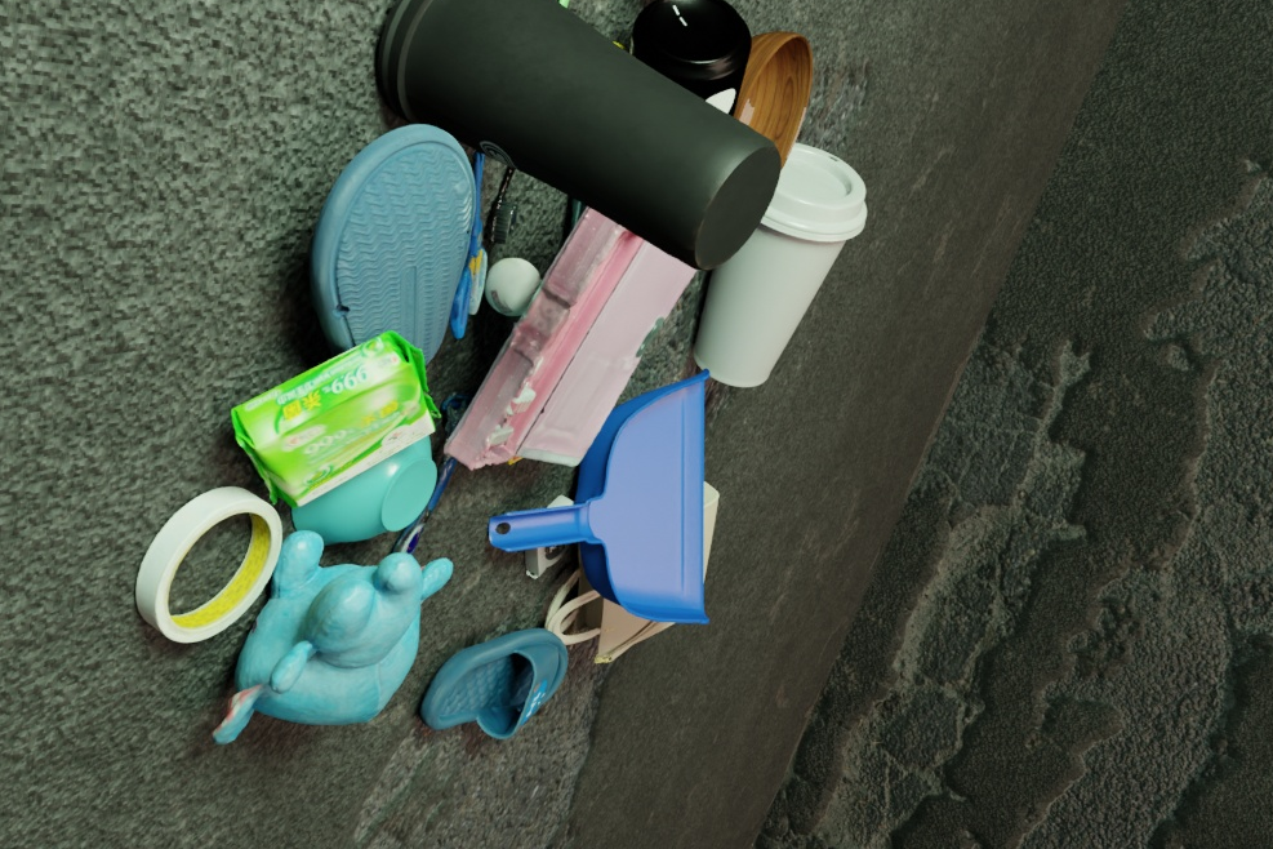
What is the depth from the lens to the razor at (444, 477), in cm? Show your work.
Edges: (462, 393), (409, 553)
Real size across the line of sight ≈ 12.4 cm
Size in pixels = √((462 − 409)² + (553 − 393)²) = 169 px
Focal length ≈ 1180 px
Distance from the camera = focal length × real size / size in pixels = 1180 × 12.4 / 169 = 86.6 cm
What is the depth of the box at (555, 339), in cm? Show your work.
Edges: (618, 224), (468, 469)
Real size across the line of sight ≈ 20.8 cm
Size in pixels = √((618 − 468)² + (469 − 224)²) = 287 px
Distance from the camera = focal length × real size / size in pixels = 1180 × 20.8 / 287 = 85.5 cm
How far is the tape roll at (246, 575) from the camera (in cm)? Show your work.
Edges: (264, 499), (160, 633)
Real size across the line of sight ≈ 9.9 cm
Size in pixels = √((264 − 160)² + (633 − 499)²) = 170 px
Distance from the camera = focal length × real size / size in pixels = 1180 × 9.9 / 170 = 68.7 cm
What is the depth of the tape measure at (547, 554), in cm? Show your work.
Edges: (570, 497), (531, 579)
Real size across the line of sight ≈ 8.3 cm
Size in pixels = √((570 − 531)² + (579 − 497)²) = 91 px
Distance from the camera = focal length × real size / size in pixels = 1180 × 8.3 / 91 = 107.6 cm
